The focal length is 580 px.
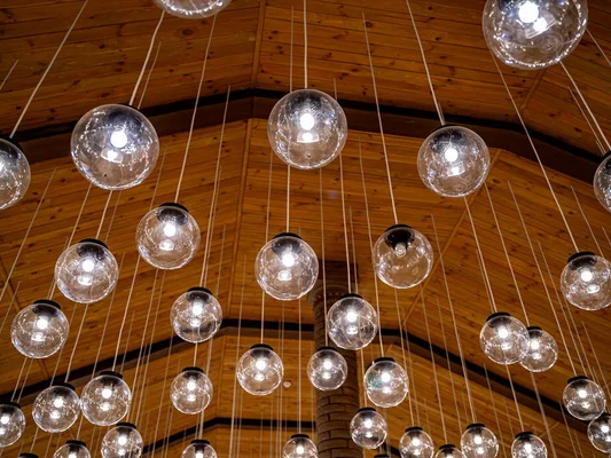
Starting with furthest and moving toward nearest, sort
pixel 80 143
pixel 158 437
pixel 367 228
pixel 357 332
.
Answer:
pixel 158 437 → pixel 367 228 → pixel 357 332 → pixel 80 143

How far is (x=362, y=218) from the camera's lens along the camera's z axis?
6.70 metres

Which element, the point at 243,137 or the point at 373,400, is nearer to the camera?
the point at 373,400

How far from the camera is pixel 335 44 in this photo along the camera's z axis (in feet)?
15.8

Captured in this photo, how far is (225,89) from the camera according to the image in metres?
5.24

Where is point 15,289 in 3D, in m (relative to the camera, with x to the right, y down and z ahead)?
(-3.02, 0.63, 6.04)

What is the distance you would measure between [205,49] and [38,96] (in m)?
1.37

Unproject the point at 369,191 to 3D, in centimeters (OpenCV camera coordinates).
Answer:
(71, -41, 636)

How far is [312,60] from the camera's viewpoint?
4968mm

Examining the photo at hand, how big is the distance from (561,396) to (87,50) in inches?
298

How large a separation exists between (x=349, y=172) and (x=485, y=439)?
291 cm

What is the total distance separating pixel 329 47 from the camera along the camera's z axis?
485 cm

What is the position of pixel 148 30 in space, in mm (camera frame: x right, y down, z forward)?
(-1198, -1518, 4413)

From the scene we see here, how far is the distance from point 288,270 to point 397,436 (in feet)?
29.6

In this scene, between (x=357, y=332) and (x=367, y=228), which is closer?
(x=357, y=332)

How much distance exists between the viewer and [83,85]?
4618 mm

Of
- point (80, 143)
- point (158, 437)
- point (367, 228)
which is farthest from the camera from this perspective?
point (158, 437)

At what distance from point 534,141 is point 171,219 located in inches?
143

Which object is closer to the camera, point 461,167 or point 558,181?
point 461,167

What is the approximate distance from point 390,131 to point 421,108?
397mm

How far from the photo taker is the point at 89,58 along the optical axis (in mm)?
4468

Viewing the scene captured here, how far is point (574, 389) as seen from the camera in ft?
15.1

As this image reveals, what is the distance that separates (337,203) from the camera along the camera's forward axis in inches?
257
